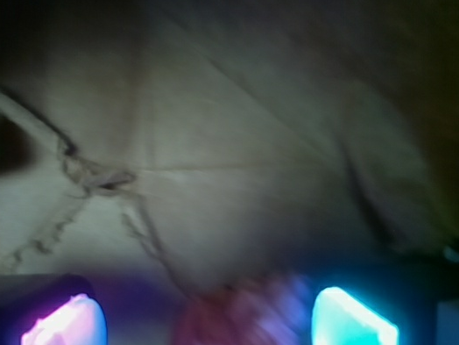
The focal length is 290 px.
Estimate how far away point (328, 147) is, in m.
0.088
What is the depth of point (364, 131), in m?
0.088
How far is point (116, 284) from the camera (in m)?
0.085
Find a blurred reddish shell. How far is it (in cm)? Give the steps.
Location: (236, 341)
Edge pixels: (173, 336), (301, 336)
Size in pixels = 301 - 173 = 128 px
Actual size: about 3.8 cm
Distance from the camera = focal length * actual size / size in pixels = 290 * 3.8 / 128 = 8.6 cm
